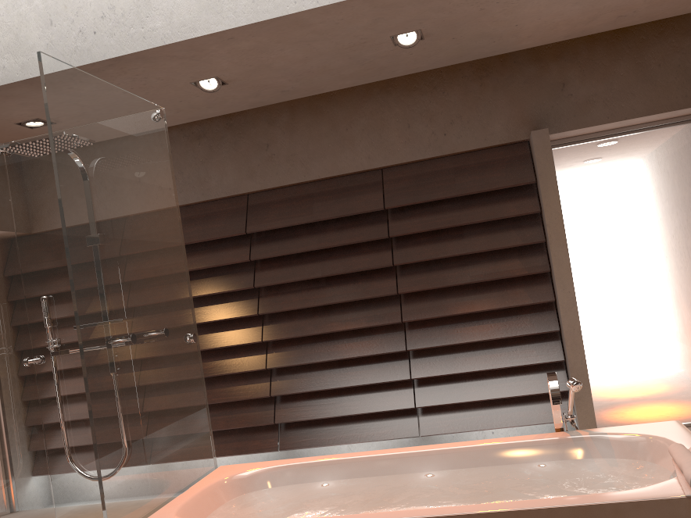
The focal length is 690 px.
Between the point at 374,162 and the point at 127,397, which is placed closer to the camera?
the point at 127,397

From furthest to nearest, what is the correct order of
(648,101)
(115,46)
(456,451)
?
(648,101) → (115,46) → (456,451)

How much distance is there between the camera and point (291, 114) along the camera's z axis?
4.81 metres

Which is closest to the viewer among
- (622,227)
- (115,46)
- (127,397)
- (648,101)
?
(127,397)

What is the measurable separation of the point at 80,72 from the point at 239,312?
96.1 inches

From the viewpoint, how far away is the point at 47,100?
7.90 feet

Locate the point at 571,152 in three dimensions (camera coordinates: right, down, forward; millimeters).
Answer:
(1521, -714, 4663)

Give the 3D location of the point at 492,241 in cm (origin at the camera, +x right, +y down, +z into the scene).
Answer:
(95, -11, 445)

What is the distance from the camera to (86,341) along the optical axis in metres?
2.40

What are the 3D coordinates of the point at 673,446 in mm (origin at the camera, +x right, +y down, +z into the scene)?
(1073, 614, 2253)

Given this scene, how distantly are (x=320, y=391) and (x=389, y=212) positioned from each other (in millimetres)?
1317

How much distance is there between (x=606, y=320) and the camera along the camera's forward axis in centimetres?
461

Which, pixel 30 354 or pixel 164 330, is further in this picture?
pixel 30 354

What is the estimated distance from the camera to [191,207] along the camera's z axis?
5.05 m

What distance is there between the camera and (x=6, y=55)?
3502 millimetres

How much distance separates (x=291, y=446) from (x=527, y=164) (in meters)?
2.44

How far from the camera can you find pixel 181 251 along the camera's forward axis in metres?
3.22

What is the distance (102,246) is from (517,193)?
110 inches

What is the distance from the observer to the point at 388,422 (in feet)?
15.1

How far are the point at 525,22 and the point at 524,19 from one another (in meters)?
0.04

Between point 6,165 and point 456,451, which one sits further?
point 6,165

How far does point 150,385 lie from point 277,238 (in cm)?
217

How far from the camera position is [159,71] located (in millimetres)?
3650
